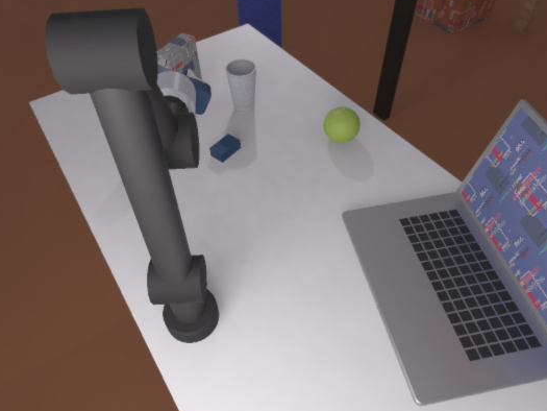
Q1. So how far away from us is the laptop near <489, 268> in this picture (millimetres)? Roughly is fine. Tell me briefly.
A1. Estimated at 715 millimeters.

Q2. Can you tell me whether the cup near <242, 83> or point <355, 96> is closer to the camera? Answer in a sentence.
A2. The nearer one is the cup near <242, 83>.

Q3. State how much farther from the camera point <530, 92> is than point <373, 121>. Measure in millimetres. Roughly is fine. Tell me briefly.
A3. About 1497 millimeters.

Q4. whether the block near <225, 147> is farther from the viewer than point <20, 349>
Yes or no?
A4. no

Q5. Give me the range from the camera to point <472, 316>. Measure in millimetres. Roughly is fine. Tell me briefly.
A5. Maybe 662 millimeters.

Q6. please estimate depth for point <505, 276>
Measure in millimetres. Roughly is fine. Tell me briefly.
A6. About 705 millimeters from the camera.

